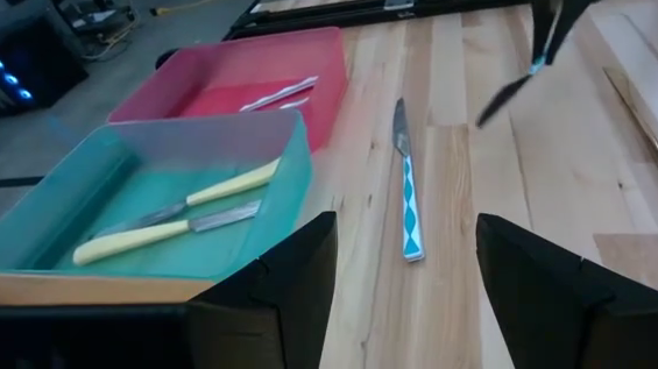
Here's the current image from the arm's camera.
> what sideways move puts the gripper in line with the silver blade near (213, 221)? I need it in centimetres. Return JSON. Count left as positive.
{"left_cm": 16.4}
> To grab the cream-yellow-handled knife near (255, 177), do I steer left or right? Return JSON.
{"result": "left"}
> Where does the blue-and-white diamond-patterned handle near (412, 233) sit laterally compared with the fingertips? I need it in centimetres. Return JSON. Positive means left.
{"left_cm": -2.2}
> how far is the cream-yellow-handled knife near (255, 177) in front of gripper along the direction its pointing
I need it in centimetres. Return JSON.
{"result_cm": 25.6}
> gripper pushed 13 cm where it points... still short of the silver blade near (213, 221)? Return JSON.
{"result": true}
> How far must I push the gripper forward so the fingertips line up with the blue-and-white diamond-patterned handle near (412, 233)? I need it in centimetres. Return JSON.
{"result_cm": 16.8}
